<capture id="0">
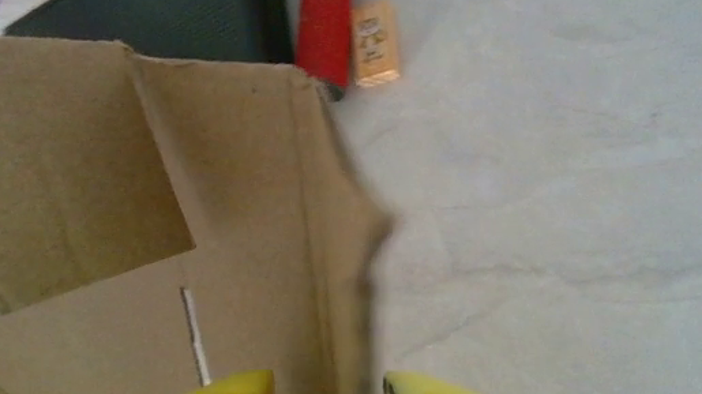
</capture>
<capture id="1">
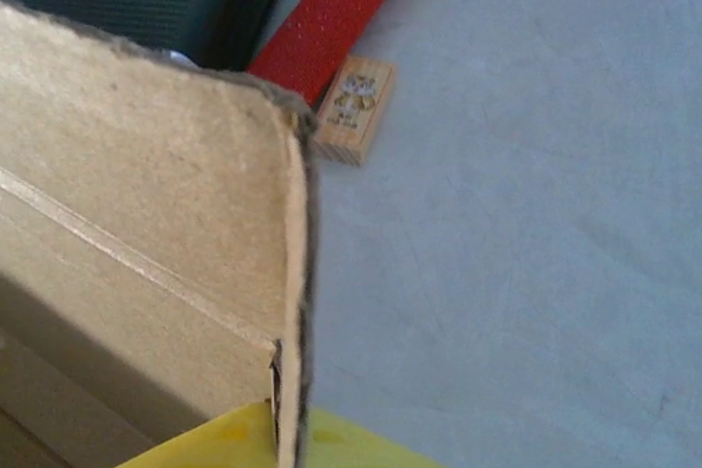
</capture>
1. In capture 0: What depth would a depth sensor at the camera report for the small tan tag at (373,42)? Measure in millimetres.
385 mm or so.
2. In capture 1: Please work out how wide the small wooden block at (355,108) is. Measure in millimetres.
The small wooden block at (355,108): about 31 mm.
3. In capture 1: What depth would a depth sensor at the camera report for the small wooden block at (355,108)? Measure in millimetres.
It's 280 mm away.
